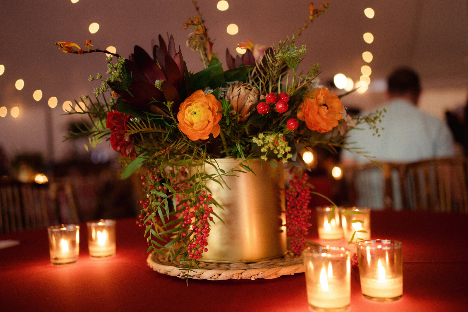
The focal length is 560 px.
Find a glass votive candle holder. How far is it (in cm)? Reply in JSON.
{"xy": [381, 269], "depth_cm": 68.4}
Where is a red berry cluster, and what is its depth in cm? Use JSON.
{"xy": [298, 211], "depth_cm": 88.7}
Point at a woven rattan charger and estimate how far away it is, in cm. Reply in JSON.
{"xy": [233, 268], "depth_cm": 80.1}
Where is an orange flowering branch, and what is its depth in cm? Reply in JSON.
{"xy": [80, 50], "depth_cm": 76.0}
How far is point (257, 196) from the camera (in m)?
0.836
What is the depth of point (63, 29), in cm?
327.3
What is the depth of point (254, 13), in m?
3.175
